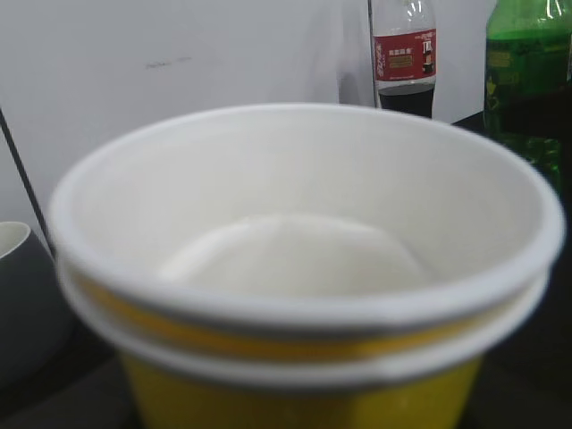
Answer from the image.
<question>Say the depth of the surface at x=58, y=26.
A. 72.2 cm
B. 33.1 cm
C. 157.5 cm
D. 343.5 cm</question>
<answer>B</answer>
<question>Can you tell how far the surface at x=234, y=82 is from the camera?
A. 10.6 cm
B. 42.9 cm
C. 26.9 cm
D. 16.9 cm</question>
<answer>B</answer>
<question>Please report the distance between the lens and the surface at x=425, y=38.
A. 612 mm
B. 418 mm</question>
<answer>B</answer>
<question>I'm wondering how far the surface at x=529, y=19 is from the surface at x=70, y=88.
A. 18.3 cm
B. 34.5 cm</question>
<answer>B</answer>
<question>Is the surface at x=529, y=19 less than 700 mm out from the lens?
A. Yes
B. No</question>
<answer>A</answer>
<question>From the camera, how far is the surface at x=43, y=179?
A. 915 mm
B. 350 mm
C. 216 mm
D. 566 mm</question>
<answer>B</answer>
